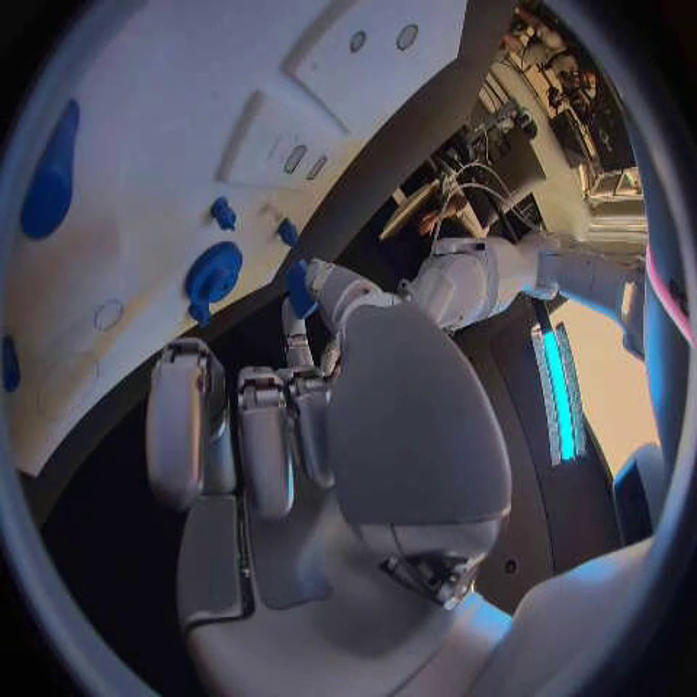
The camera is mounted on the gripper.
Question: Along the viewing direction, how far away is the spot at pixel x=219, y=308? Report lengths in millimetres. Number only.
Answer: 232

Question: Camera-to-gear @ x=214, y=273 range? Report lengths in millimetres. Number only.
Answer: 146

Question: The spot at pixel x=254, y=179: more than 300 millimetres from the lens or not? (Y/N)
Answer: N

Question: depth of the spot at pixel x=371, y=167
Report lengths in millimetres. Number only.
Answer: 253

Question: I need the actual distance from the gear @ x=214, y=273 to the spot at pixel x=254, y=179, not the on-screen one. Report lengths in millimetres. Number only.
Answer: 76

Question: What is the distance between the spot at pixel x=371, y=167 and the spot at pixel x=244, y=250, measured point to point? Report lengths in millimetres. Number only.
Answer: 216

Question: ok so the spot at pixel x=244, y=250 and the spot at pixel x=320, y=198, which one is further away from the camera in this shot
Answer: spot at pixel x=320, y=198

